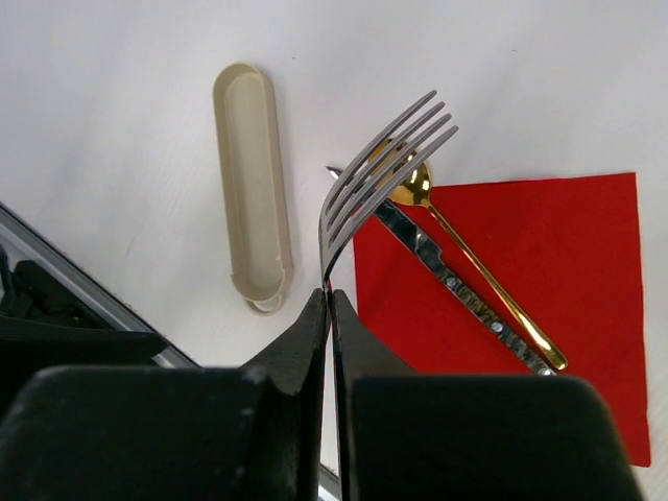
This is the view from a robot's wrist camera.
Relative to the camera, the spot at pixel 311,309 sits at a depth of 124 millimeters.
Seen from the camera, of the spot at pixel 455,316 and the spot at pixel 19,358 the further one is the spot at pixel 455,316.
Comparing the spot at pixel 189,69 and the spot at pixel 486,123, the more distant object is the spot at pixel 189,69.
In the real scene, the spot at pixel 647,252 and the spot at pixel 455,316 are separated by 134 millimeters, point to point.
